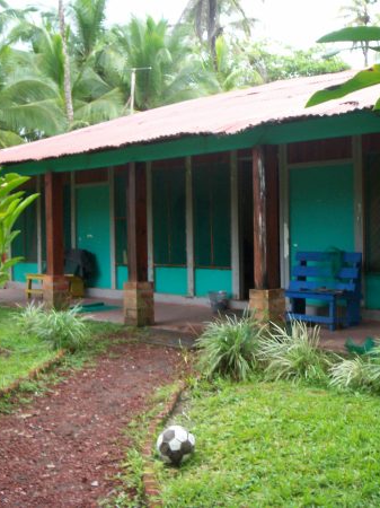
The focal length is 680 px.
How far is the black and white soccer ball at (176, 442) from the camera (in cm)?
457.0
